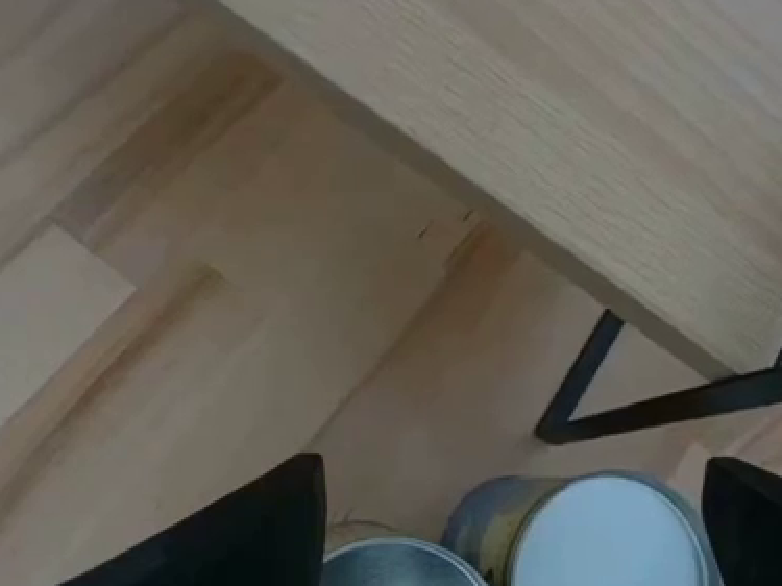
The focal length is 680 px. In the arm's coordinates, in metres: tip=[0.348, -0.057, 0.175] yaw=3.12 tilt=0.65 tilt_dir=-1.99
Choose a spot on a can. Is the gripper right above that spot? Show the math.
Can: at (589, 551)
Going straight down, the gripper lands at: (368, 518)
Gap right in the picture ~ 0.052 m
Gap up in the picture ~ -0.011 m
Picture right, in the arm's axes = (cos(yaw), sin(yaw)) = (cos(3.12), sin(3.12)) = (-1.000, 0.022)
Picture up, in the arm's axes = (-sin(yaw), cos(yaw)) = (-0.022, -1.000)
Move = gap right * picture right + gap up * picture up = 0.052 * (-1.000, 0.022) + (-0.011) * (-0.022, -1.000) = (-0.052, 0.012) m
Goal = tip + move = (0.348, -0.057) + (-0.052, 0.012) = (0.296, -0.045) m
Distance to move = sqrt((-0.052)**2 + 0.012**2) = 0.053 m
Lined up (within 0.02 m)? 0.053 >= 0.02, so no
